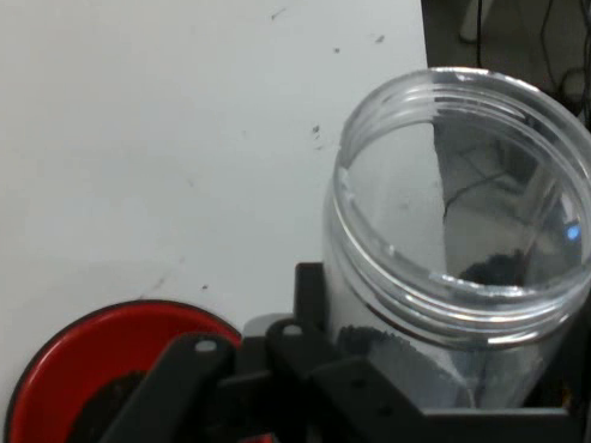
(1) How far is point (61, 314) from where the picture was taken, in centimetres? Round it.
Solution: Roughly 52 cm.
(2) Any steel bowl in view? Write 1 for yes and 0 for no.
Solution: 0
